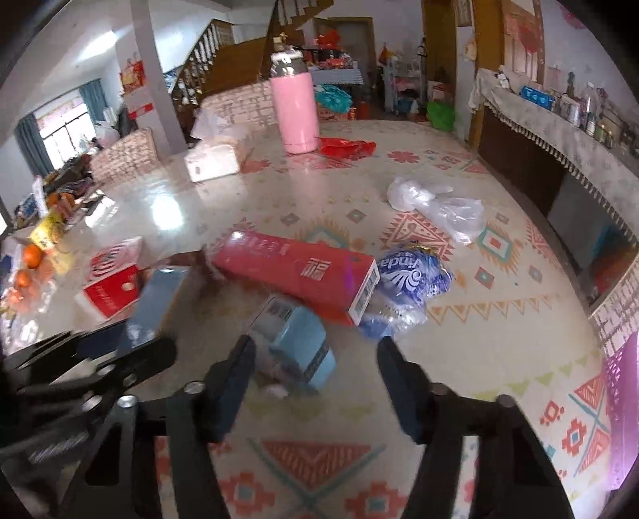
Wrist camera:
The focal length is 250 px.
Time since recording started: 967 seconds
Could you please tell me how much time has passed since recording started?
967 seconds
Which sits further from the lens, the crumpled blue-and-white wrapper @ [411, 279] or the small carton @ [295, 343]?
The crumpled blue-and-white wrapper
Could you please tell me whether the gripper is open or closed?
The gripper is open, with a gap between its black fingers.
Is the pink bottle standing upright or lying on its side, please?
The pink bottle is standing upright.
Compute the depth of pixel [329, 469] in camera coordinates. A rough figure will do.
11 cm
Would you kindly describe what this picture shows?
Black gripper fingers reach over a table with a patterned cloth holding a bottle, several boxes and plastic packages, in a home with a staircase and a counter in the background.
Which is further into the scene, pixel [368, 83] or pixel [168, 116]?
Pixel [368, 83]
